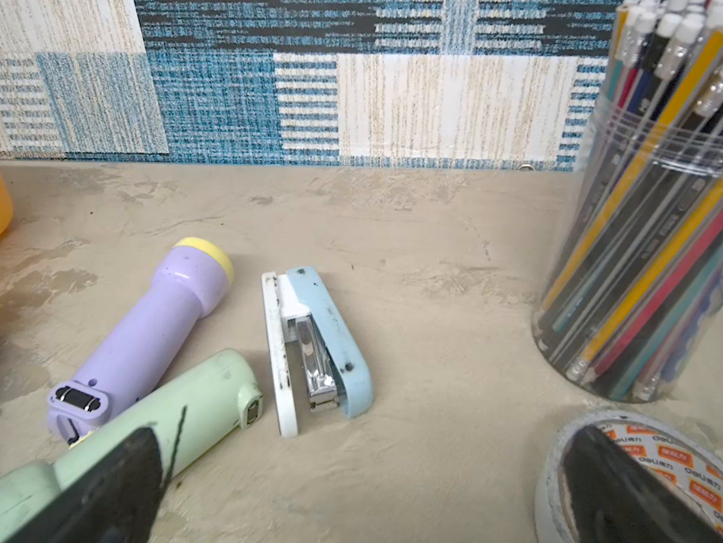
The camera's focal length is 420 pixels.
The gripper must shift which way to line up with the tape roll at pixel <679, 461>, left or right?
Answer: Right
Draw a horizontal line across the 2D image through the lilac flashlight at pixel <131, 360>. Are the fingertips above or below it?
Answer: Below
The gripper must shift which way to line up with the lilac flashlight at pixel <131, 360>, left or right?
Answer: Left
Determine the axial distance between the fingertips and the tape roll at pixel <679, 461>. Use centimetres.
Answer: 7 centimetres
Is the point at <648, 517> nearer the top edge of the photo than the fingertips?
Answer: No
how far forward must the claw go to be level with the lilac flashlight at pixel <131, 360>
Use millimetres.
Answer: 109 millimetres
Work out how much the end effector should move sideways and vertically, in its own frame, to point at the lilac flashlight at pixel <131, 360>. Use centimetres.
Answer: Left: 13 centimetres / down: 8 centimetres
